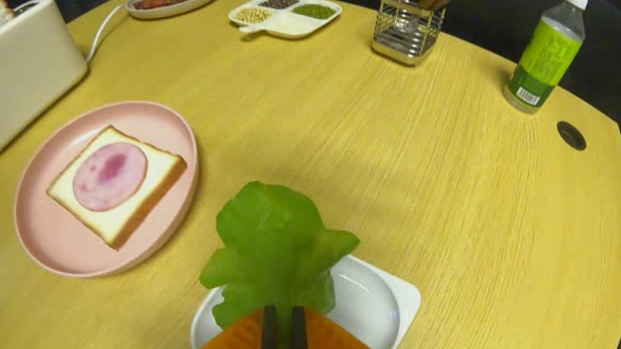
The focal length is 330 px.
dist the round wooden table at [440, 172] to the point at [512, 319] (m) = 0.176
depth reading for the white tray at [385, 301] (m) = 0.224
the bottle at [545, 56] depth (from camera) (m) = 0.290
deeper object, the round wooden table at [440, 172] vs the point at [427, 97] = point at [427, 97]
